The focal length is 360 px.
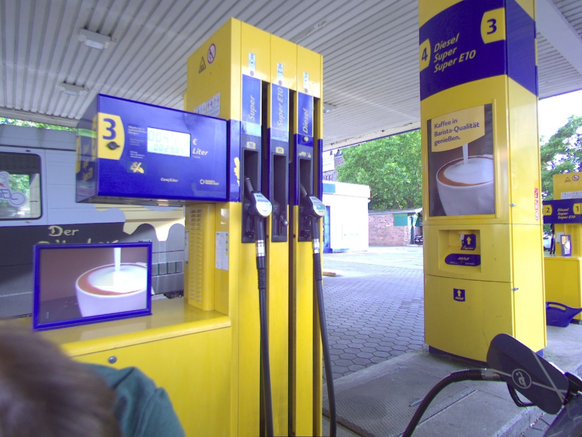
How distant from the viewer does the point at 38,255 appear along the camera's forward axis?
173 inches

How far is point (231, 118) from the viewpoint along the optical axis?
1.41 m

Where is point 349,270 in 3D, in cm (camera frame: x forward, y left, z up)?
(1292, -209, -179)

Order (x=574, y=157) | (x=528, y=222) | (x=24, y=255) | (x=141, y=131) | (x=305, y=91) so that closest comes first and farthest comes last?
(x=141, y=131) → (x=305, y=91) → (x=528, y=222) → (x=24, y=255) → (x=574, y=157)

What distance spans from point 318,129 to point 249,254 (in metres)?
19.0

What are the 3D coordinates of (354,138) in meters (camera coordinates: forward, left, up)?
(13.40, -2.36, 2.88)

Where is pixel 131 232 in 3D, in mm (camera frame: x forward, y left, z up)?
(5012, 2186, -190)

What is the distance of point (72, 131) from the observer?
475cm

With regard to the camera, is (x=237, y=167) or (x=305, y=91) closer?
(x=237, y=167)

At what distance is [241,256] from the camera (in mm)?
19630

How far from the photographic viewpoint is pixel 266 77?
1.43m

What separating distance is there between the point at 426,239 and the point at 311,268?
7.38 metres

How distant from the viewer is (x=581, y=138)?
23701mm

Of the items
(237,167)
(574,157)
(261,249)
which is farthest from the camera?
(574,157)

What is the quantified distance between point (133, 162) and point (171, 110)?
28 centimetres

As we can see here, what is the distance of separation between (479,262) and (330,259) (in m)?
7.20

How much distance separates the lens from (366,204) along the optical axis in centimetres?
2555

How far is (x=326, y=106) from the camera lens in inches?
69.2

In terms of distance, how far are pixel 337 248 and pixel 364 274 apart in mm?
12334

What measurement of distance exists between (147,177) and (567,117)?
97.0 ft

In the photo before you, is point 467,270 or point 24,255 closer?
point 24,255

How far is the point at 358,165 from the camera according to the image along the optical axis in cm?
3922

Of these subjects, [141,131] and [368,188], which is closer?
[141,131]
